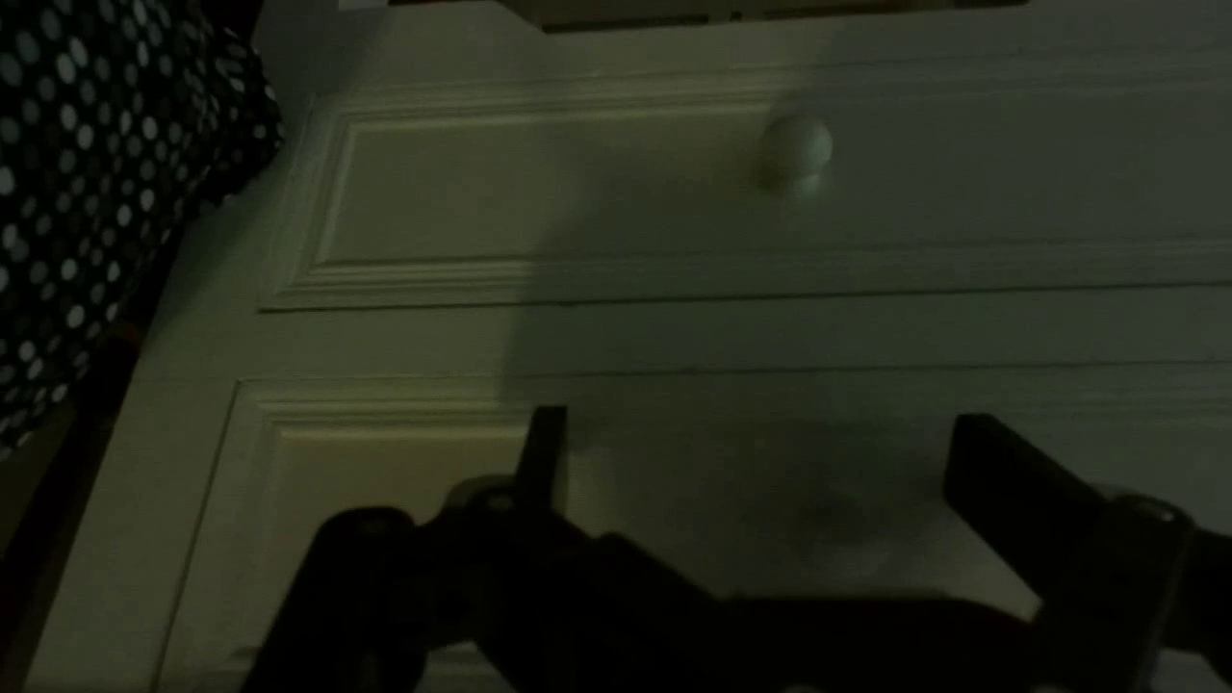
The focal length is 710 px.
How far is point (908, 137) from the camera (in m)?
0.20
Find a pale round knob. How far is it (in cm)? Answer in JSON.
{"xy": [797, 142], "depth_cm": 19.0}
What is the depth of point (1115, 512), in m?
0.11
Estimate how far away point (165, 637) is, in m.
0.16
